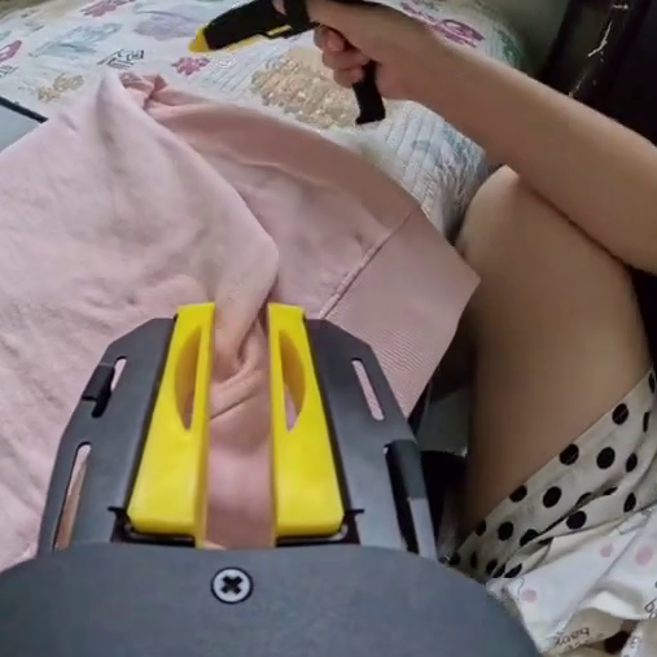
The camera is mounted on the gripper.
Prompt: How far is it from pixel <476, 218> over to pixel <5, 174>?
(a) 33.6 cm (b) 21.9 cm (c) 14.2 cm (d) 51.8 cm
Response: (d)

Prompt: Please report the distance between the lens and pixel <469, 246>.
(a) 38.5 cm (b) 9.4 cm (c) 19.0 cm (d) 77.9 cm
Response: (a)

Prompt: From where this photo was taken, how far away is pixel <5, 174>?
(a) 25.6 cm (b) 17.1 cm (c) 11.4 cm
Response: (a)

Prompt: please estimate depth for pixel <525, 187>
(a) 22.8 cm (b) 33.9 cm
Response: (b)

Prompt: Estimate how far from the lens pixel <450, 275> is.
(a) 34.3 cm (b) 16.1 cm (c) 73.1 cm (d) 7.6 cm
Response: (a)

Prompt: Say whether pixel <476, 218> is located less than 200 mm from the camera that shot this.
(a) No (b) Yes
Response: (a)

